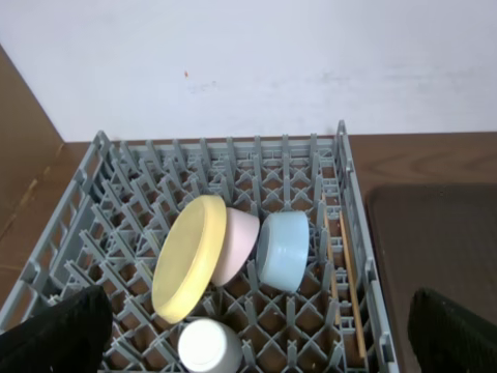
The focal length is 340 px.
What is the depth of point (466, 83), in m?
0.65
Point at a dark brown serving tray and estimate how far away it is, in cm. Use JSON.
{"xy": [470, 239], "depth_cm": 55.4}
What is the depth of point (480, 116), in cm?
69.7
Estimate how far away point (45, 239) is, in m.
0.51
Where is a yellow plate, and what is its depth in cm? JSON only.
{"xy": [196, 236], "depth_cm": 43.5}
